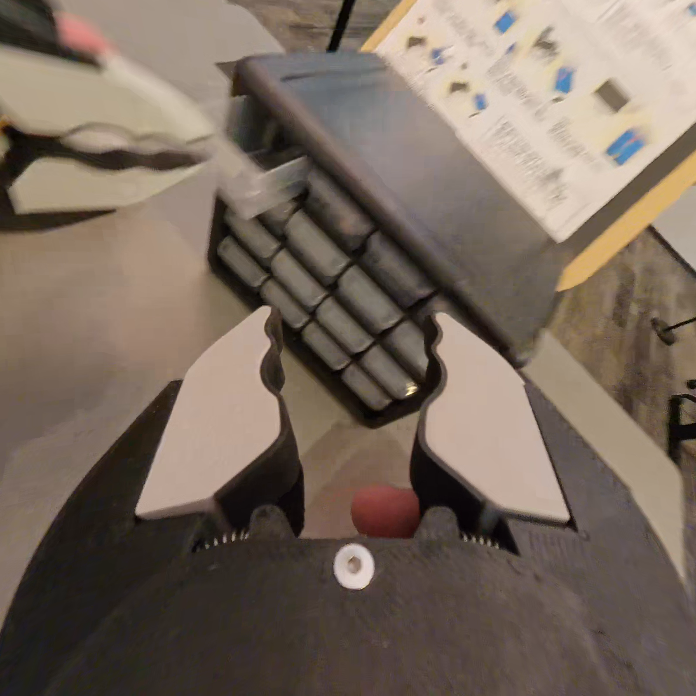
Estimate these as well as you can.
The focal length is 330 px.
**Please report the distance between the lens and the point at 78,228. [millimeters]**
331

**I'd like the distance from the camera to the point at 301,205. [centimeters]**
25.4

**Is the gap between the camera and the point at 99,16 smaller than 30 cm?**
no

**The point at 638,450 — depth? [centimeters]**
59.1

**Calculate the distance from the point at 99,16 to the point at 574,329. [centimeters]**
240.8

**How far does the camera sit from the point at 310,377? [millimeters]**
374

